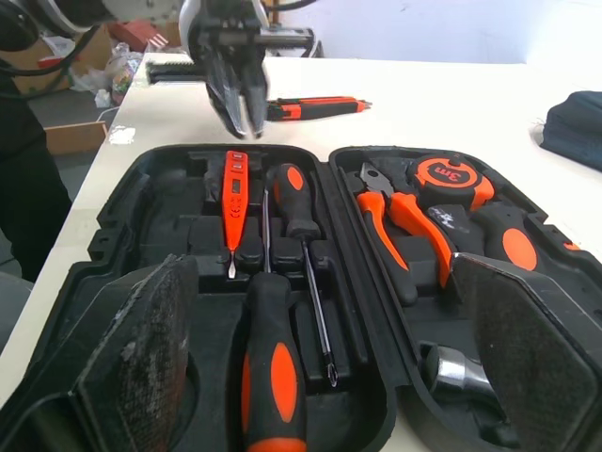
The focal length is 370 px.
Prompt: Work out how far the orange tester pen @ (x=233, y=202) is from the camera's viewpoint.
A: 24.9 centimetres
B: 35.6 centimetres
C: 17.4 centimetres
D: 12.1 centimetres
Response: A: 24.9 centimetres

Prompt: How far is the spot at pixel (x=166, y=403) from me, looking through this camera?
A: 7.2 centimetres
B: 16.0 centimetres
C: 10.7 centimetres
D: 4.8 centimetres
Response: A: 7.2 centimetres

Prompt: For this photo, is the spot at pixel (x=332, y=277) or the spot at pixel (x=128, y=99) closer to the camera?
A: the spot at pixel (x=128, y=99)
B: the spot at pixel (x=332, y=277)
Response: B: the spot at pixel (x=332, y=277)

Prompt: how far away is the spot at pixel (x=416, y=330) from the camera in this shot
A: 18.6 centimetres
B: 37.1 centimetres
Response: A: 18.6 centimetres

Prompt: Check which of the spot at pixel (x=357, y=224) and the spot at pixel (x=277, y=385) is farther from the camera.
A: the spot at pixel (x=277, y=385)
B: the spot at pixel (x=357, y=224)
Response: B: the spot at pixel (x=357, y=224)

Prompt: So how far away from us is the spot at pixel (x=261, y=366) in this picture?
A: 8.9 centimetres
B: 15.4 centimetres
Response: B: 15.4 centimetres

